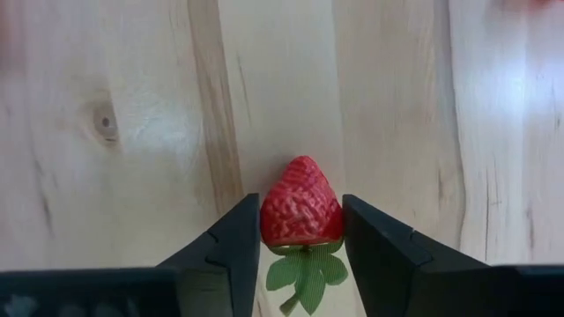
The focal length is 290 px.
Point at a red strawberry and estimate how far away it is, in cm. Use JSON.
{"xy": [300, 210], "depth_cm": 9.3}
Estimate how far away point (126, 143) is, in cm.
10.9
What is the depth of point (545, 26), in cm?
12.7
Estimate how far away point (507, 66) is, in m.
0.13
